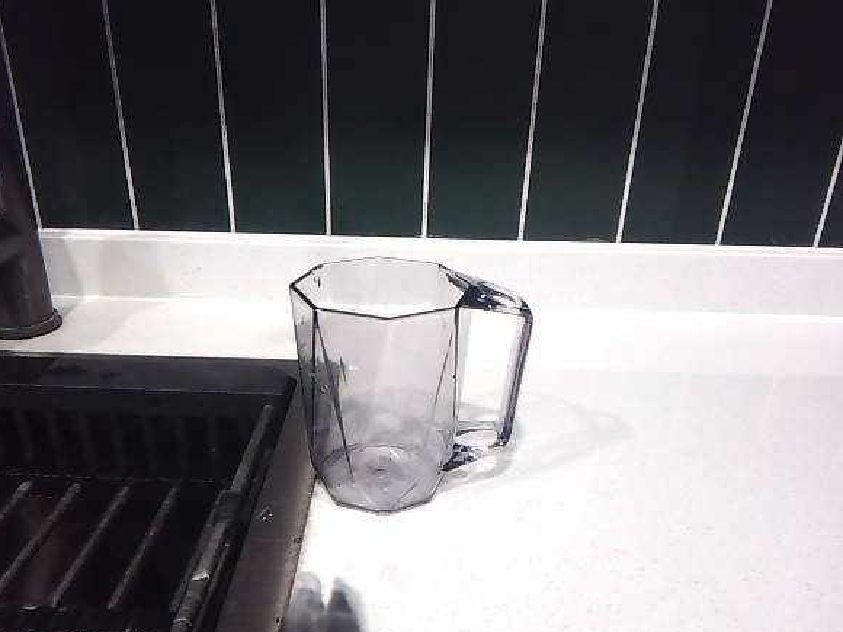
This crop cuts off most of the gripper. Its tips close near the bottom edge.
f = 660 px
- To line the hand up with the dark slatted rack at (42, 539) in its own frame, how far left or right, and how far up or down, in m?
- 0.193 meters to the left; 0.212 meters down
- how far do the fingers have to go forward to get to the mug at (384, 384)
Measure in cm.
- 16.1 centimeters
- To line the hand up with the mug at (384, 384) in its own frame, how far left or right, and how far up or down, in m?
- 0.005 meters to the right; 0.073 meters down
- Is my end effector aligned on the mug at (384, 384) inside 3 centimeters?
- No
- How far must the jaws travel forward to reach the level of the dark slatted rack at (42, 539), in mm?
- 201 millimeters
